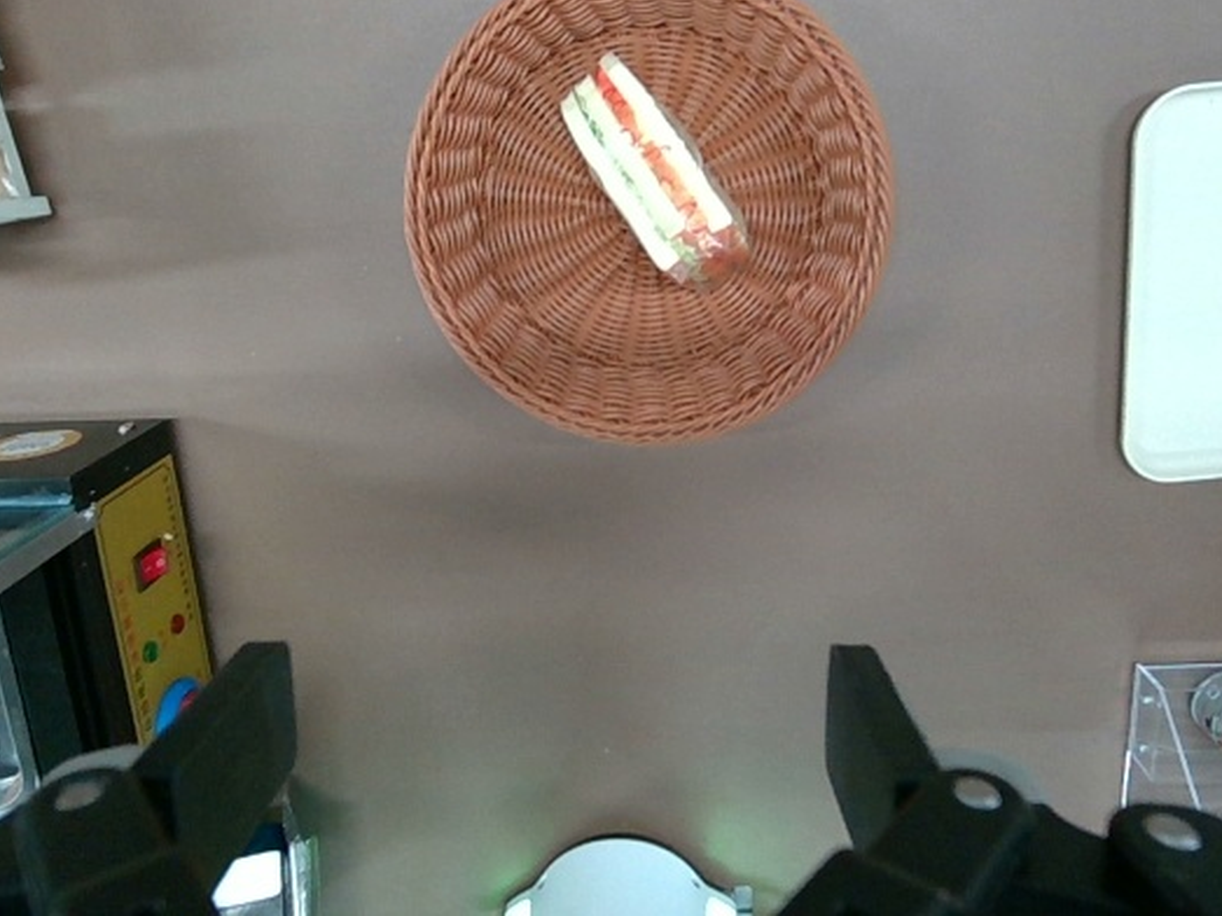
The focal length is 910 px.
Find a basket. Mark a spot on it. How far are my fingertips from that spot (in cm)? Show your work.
Where the fingertips would meet: at (567, 657), depth ≈ 16.3 cm
Basket: at (538, 279), depth ≈ 60.4 cm
Forward = object depth − fingertip depth = 60.4 − 16.3 = 44.1 cm
Right of the fingertips ≈ -5.2 cm
Down from the fingertips ≈ -11.1 cm
Distance = √(forward² + right² + down²) = √(44.1² + (-5.2)² + (-11.1)²) = 45.8 cm
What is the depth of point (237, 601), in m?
0.686
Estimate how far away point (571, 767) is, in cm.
71.4
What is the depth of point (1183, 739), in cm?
68.7
